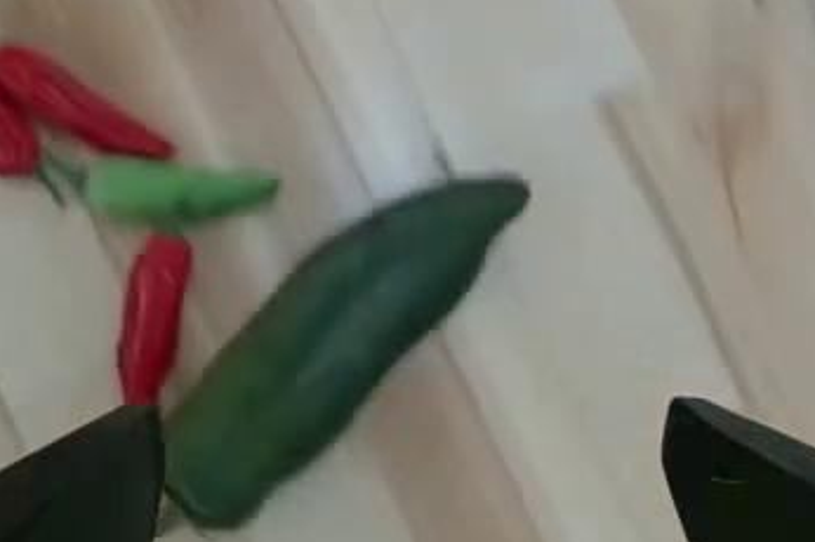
<question>The red chilli near x=149, y=314 gets reached by a sideways scan starting at the image centre if the scan goes which way, left or right?</question>
<answer>left</answer>
<question>Claim one: the cucumber near x=335, y=345 sits left of the red chilli near x=149, y=314. Claim two: the cucumber near x=335, y=345 sits right of the red chilli near x=149, y=314. Which claim is false, the first claim or the second claim?</question>
<answer>the first claim</answer>
